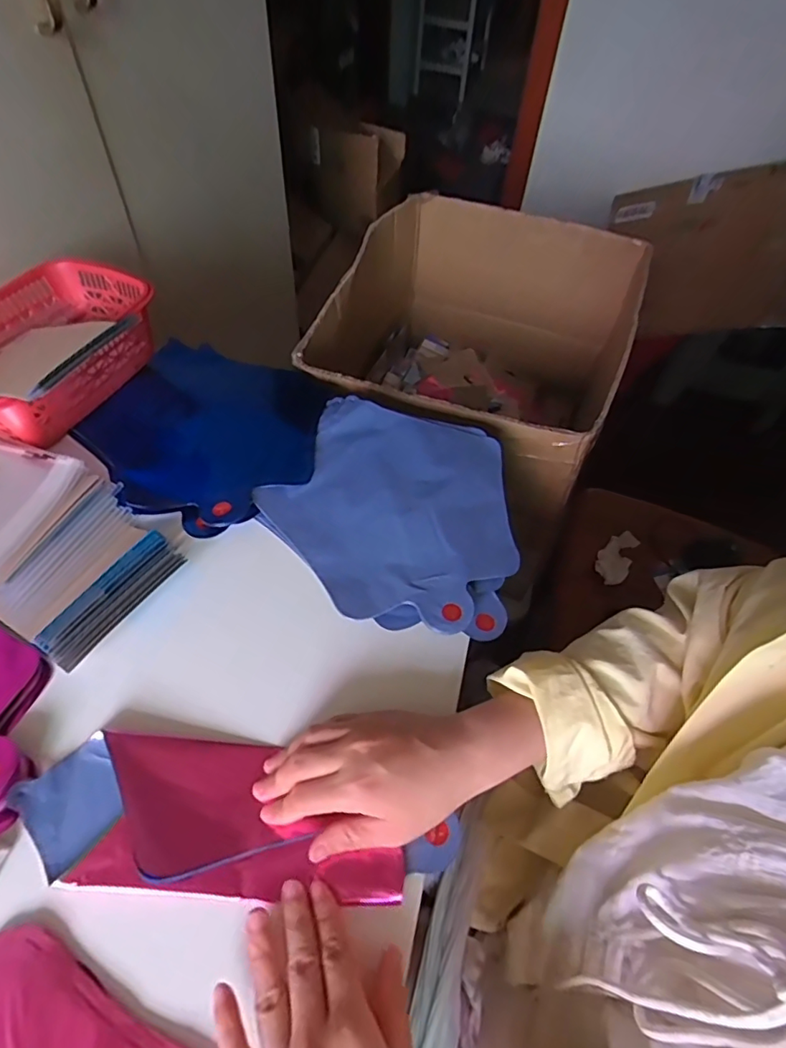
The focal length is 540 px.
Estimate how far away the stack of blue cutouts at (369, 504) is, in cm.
48.8
